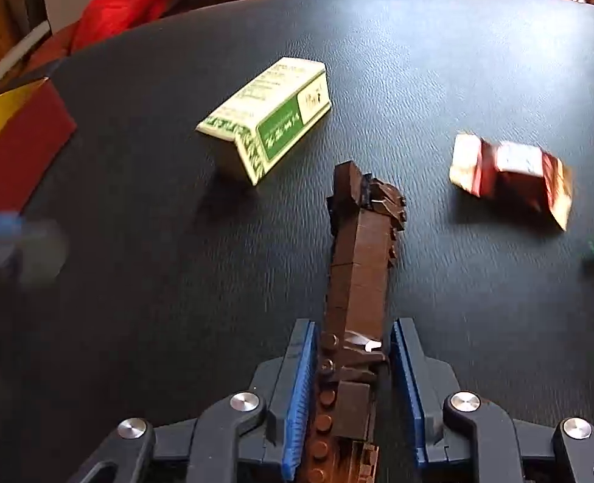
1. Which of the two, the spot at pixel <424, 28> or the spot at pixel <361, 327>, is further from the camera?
The spot at pixel <424, 28>
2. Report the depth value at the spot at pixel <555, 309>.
11.8cm
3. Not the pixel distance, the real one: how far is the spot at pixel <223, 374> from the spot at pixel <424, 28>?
28.3cm
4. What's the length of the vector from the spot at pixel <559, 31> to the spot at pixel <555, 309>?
27.7cm
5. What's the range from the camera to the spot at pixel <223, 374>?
13.5cm
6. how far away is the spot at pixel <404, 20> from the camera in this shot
26.7cm
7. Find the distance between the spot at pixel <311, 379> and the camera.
10.1cm
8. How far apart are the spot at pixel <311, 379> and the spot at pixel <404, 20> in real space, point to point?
29.2cm
